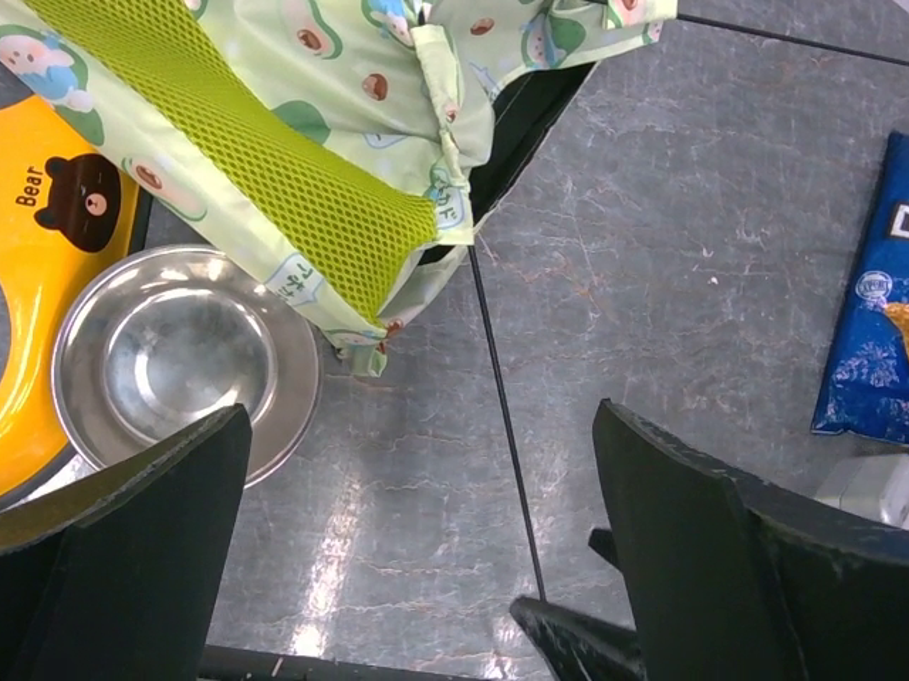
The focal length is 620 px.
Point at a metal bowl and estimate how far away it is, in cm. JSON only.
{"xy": [182, 341], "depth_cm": 36.3}
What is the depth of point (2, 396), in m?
0.296
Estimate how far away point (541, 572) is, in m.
0.462
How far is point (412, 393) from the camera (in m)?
0.423
